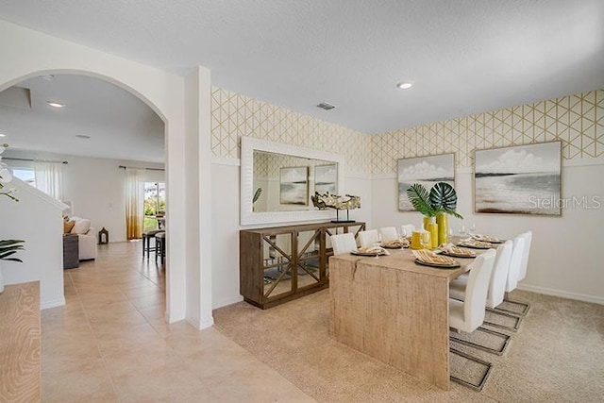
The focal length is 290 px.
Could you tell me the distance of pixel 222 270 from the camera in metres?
3.29

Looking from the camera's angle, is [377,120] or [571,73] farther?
[377,120]

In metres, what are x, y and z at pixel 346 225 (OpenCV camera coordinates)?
(0.65, 0.34, 4.16)

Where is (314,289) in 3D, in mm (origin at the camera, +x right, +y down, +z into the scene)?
(168, 1160, 3777)

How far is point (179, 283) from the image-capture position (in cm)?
290

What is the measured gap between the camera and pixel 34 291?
1470mm

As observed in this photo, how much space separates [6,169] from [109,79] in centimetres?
140

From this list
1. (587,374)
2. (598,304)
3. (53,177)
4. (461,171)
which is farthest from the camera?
(53,177)

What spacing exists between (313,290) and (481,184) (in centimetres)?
285

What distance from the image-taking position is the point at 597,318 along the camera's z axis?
2.92 m

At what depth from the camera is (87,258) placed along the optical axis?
575cm

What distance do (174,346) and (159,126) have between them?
3.71 m

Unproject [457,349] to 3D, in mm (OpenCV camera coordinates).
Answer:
(1269, 1212, 2336)

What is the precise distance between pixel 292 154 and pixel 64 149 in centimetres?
650

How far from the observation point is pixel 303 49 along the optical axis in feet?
7.87

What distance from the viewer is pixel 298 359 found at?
2217 millimetres

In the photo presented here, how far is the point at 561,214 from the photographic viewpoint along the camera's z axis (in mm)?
3578

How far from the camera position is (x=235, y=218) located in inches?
134

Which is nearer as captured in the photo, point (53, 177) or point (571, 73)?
point (571, 73)

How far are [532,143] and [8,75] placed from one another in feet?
17.6

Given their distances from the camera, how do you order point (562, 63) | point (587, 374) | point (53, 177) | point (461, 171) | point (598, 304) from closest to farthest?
1. point (587, 374)
2. point (562, 63)
3. point (598, 304)
4. point (461, 171)
5. point (53, 177)

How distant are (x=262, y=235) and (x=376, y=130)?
10.2ft

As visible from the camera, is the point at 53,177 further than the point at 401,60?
Yes
